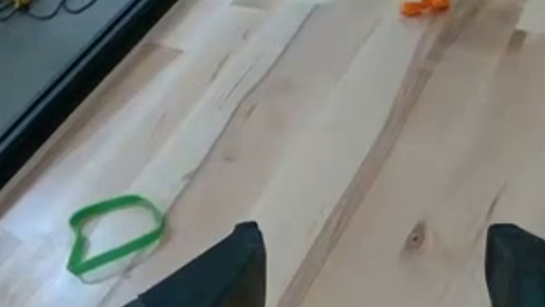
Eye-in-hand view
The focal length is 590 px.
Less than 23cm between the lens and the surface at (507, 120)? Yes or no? No
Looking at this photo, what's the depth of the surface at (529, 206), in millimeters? Close to 272mm.
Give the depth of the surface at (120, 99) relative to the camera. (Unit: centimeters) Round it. The depth is 43cm.
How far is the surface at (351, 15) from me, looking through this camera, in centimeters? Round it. Looks like 41cm.
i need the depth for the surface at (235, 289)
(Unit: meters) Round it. Estimated at 0.08m.
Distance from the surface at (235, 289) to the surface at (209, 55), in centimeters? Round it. Around 36cm.
